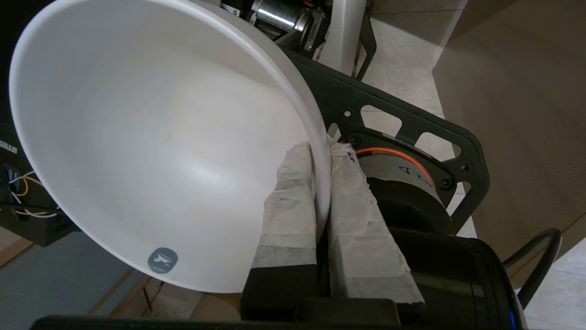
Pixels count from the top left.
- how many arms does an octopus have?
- An octopus has eight arms.
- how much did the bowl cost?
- Can't tell what it cost from a photo.
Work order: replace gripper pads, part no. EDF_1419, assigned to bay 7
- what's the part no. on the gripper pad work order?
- The part number is EDF_1419.
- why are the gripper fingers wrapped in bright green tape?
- The tape on the fingers is whitish, not bright green, and the photo doesn't show why it's there.
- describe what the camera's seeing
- A gripper with tape-wrapped fingers is pinching the rim of a white bowl that has a small round sticker inside, with black robot hardware and a tiled floor behind it.
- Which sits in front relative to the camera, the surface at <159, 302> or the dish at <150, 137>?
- In this photo, of the surface at <159, 302> and the dish at <150, 137>, the one closer to the camera is the dish at <150, 137>.
